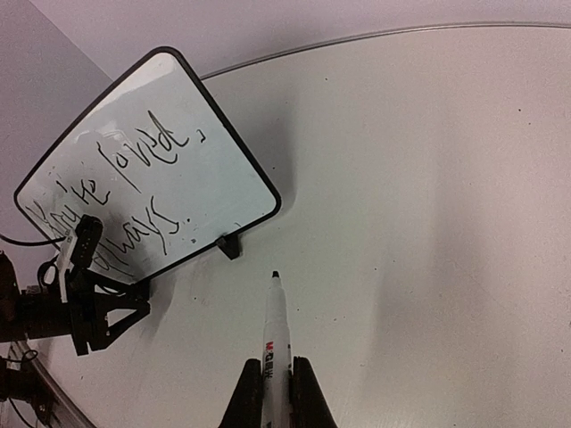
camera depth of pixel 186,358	32.6 cm
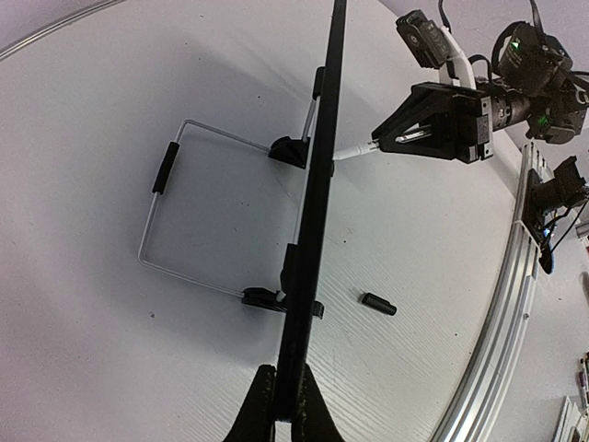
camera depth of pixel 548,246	50.5 cm
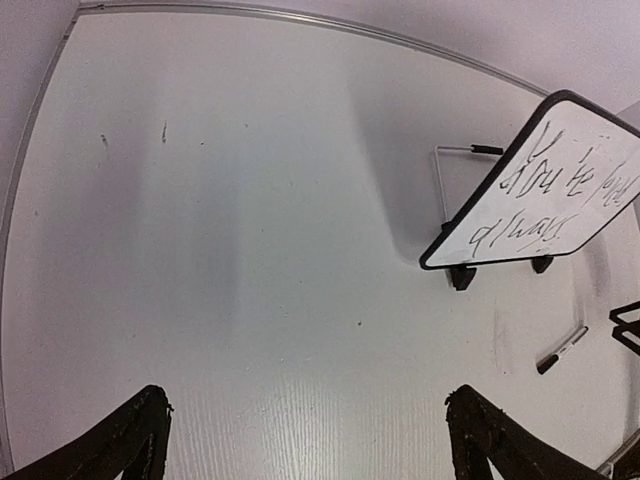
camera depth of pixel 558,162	21.1 cm
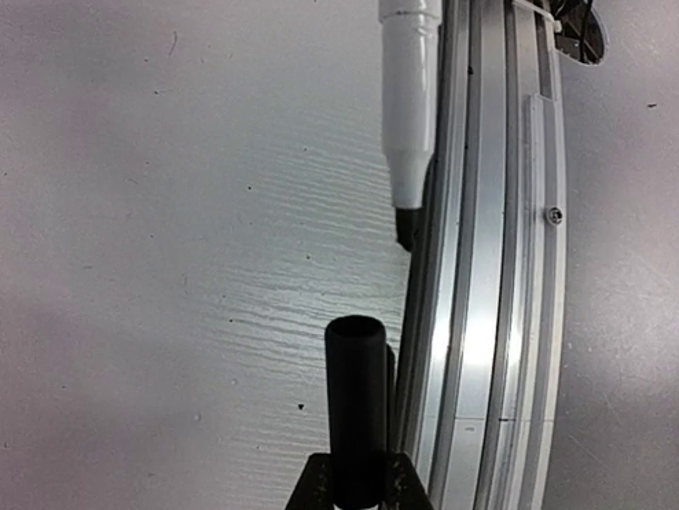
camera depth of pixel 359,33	25.9 cm
